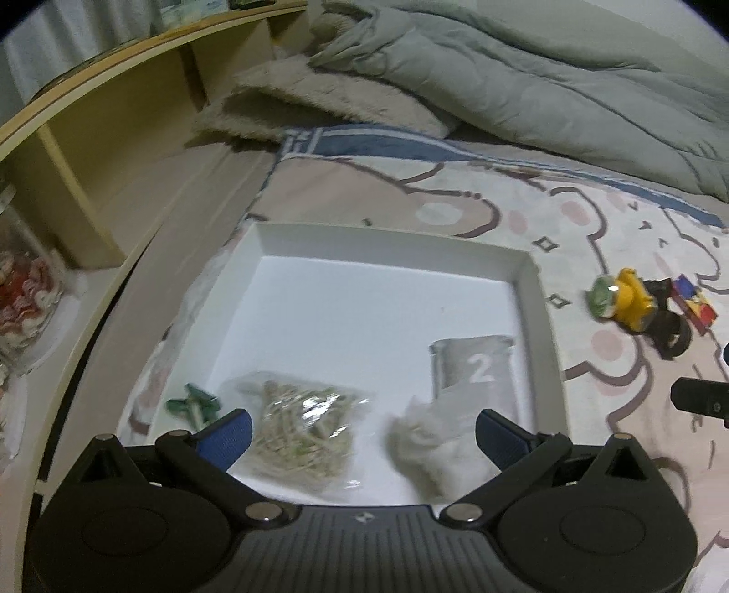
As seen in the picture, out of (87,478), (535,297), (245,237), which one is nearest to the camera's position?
(87,478)

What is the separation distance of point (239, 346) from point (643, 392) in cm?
42.9

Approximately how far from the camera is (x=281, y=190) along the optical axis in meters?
0.448

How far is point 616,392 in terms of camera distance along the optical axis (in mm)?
275

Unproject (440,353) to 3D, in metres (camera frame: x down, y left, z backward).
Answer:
(0.018, -0.070, -0.310)

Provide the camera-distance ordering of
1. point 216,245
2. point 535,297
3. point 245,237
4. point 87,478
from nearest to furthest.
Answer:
1. point 87,478
2. point 535,297
3. point 245,237
4. point 216,245

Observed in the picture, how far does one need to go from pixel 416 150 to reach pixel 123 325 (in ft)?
1.711

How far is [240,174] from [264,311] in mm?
346

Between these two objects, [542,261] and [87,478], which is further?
[542,261]

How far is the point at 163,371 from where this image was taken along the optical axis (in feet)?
0.947

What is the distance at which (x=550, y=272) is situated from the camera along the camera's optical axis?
37.9 cm

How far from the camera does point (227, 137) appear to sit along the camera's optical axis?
0.601m

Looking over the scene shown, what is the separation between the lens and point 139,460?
78 mm

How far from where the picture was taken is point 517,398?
0.898 feet

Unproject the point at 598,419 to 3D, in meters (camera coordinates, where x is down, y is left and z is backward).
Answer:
(0.082, -0.224, -0.263)

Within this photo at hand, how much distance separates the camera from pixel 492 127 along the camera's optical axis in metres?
0.560

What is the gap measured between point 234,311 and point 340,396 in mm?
162

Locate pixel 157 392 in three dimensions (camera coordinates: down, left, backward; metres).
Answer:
(0.054, 0.193, -0.274)

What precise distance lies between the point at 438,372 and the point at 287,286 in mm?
190

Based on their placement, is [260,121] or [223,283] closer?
[223,283]

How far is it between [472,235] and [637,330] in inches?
9.64

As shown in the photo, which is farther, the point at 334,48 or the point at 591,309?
the point at 334,48

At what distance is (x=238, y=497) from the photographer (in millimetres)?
64
